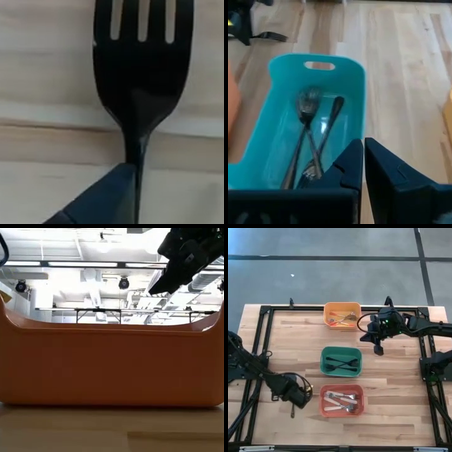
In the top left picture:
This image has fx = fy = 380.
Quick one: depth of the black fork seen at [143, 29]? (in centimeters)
From the lens, the black fork seen at [143, 29] is about 9 centimeters away.
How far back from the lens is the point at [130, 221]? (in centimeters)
The point at [130, 221] appears at a camera distance of 9 centimeters.
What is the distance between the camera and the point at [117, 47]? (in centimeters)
The distance between the lens and the point at [117, 47] is 9 centimeters.
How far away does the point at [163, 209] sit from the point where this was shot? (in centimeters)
The camera is separated from the point at [163, 209] by 12 centimeters.
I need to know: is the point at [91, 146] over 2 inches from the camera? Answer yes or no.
yes
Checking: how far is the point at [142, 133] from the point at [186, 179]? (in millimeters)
The real-world distance between the point at [142, 133] and the point at [186, 179] is approximately 24 millimeters.
